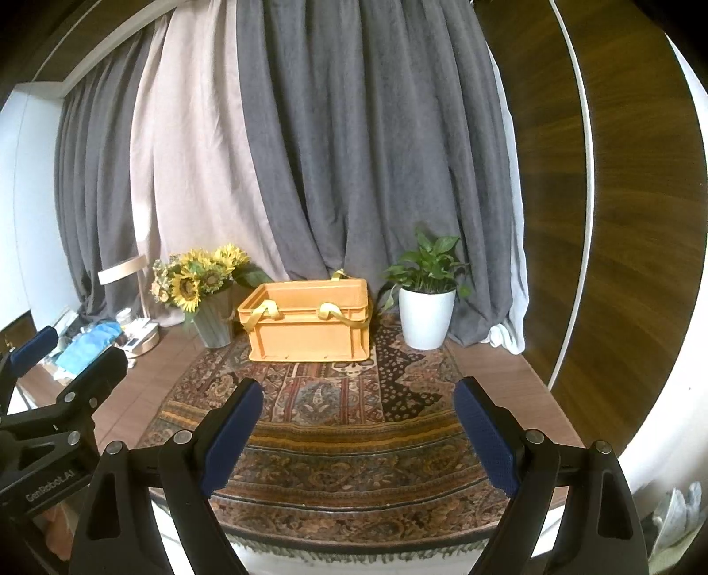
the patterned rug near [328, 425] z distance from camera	0.45 m.
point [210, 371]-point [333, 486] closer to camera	Point [333, 486].
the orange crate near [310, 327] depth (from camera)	0.59 m.
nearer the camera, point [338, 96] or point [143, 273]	Point [338, 96].
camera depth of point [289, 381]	0.56 m.
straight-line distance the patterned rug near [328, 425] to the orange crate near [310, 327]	0.22 m.
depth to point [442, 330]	0.64 m.
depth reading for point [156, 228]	0.72 m.
